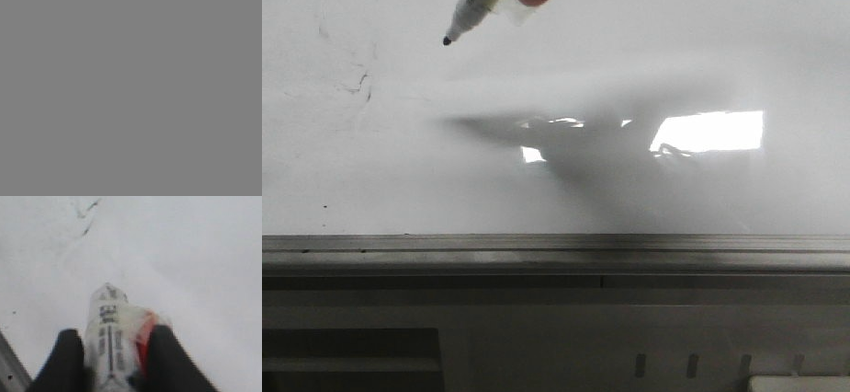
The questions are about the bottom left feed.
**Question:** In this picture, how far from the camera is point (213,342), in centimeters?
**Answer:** I'd say 22.9 cm.

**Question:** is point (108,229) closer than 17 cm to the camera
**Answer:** no

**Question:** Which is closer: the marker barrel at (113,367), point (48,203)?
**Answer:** The nearer one is the marker barrel at (113,367).

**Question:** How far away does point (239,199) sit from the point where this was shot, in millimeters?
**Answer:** Its depth is about 221 mm.

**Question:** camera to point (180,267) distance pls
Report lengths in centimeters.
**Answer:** 23.9 cm or so.

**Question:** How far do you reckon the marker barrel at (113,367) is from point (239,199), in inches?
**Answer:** About 5.6 in apart.

